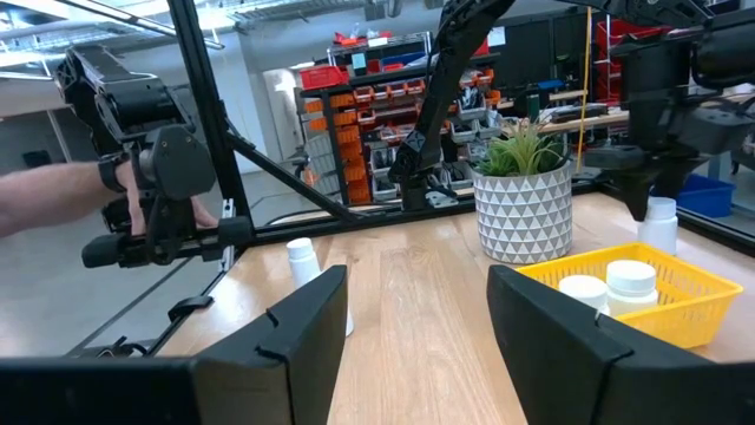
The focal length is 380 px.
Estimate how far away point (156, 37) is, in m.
4.678
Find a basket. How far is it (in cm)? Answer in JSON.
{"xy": [696, 294], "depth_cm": 33.5}
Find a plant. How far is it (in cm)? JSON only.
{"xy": [525, 155], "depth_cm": 50.1}
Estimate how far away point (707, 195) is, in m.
2.333
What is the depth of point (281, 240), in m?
0.790
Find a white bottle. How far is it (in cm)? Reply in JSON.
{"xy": [658, 228], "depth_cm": 43.8}
